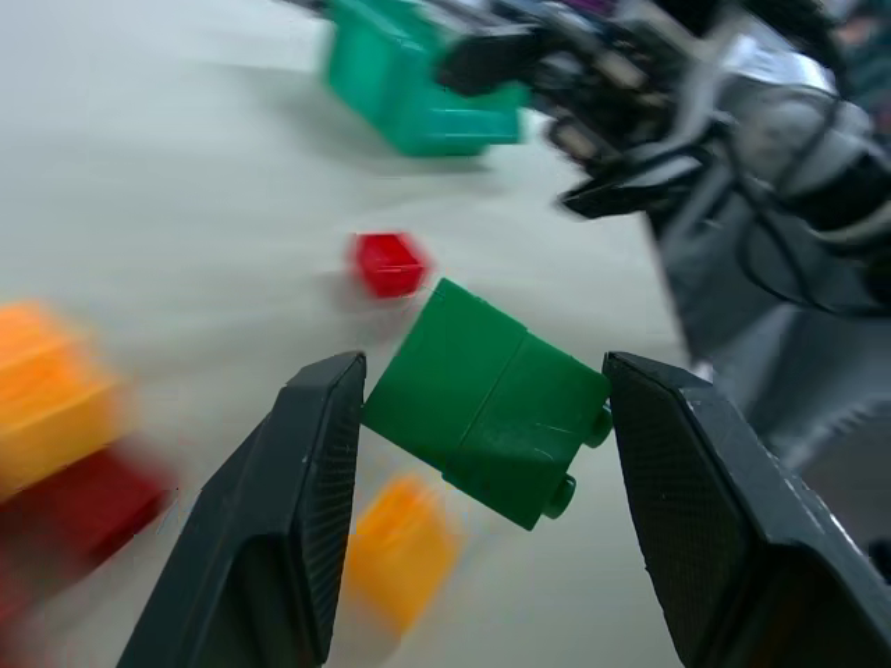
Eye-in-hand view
- width of the green block at pixel (489, 402), in millimetres? Leave out the unit. It may not be in the frame, in which case answer "absent".
= 37
